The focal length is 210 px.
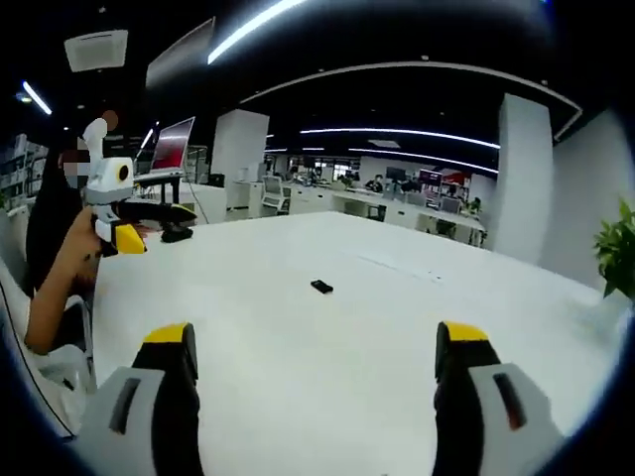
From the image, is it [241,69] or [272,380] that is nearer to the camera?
[272,380]

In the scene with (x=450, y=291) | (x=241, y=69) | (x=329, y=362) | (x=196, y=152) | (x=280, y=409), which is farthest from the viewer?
(x=196, y=152)

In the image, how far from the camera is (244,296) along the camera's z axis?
311mm

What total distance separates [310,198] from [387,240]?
2585mm

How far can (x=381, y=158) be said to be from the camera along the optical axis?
15.625 feet

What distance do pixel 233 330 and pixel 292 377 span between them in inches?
3.89

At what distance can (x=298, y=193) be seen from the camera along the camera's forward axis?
11.063ft

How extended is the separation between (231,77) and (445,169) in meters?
5.258

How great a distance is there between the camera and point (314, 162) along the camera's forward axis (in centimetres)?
520.1

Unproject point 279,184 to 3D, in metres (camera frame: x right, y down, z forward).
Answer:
(-0.629, -0.881, 3.408)

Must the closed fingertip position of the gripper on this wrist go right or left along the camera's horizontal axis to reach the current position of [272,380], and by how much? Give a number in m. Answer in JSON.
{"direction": "left", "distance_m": 0.056}

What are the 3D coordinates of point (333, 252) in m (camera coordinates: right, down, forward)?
(0.046, 0.040, 0.558)

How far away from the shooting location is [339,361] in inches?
8.01

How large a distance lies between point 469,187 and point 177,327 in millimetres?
5803

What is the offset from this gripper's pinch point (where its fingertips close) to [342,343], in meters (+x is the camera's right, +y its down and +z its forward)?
(0.021, 0.076, 0.105)

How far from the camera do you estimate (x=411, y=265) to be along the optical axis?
0.510 meters

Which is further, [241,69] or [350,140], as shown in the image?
[350,140]

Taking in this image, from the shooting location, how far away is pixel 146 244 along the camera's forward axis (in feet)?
1.421

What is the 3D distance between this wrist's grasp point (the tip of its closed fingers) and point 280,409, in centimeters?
10.9

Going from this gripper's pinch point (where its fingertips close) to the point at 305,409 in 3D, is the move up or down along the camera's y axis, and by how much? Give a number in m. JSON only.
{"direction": "down", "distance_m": 0.100}

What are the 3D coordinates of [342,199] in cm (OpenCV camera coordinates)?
(39.5, -57.0, 313.1)

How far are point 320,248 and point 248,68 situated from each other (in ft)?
12.084

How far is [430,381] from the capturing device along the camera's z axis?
0.166 meters

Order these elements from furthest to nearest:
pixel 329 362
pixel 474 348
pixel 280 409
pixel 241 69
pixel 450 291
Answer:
pixel 241 69 → pixel 450 291 → pixel 329 362 → pixel 280 409 → pixel 474 348

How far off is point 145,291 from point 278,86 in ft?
13.739

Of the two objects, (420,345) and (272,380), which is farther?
(420,345)

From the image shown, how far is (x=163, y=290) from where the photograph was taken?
0.900 ft
